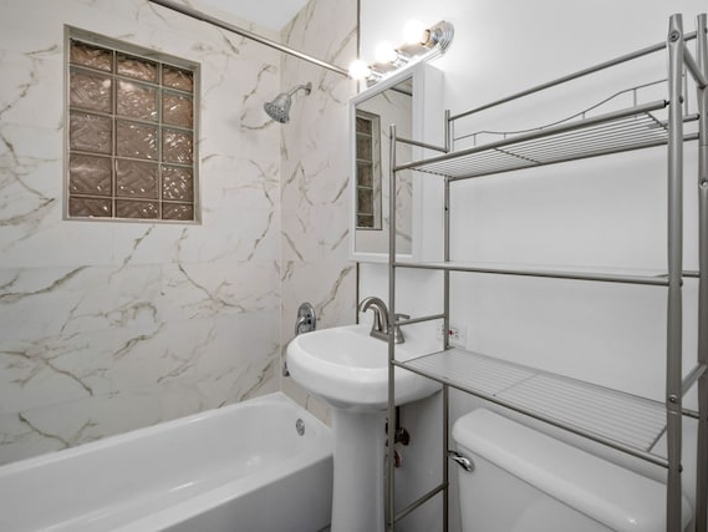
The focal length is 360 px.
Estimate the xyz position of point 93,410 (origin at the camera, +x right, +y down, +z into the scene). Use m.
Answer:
(-1.21, 0.67, 1.67)

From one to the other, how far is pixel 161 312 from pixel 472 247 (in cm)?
154

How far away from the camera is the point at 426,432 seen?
4.19 ft

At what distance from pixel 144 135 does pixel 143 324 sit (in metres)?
0.96

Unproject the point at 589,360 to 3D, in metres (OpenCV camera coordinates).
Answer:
(0.58, 0.23, 0.88)

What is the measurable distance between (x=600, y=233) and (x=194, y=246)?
5.79ft

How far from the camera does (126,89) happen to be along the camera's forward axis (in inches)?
70.1

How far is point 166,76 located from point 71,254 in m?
1.02

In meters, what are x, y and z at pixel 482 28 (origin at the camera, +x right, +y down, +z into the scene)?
(0.39, -0.73, 1.09)

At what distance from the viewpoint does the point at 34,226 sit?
1524mm

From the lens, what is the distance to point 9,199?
148 cm

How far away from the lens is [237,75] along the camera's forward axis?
1983 millimetres

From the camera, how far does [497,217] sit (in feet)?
3.50

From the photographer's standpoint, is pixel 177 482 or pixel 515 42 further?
pixel 177 482

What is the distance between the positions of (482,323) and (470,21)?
949mm

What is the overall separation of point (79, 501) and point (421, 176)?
1.96m

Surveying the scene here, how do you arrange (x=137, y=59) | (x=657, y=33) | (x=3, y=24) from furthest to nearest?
1. (x=137, y=59)
2. (x=3, y=24)
3. (x=657, y=33)

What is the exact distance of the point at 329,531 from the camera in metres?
1.50

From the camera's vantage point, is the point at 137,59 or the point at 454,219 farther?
the point at 137,59

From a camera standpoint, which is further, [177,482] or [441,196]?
[177,482]

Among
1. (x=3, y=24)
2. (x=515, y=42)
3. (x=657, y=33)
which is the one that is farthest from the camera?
(x=3, y=24)

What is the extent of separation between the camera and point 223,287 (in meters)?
1.98

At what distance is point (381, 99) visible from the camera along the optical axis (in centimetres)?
140
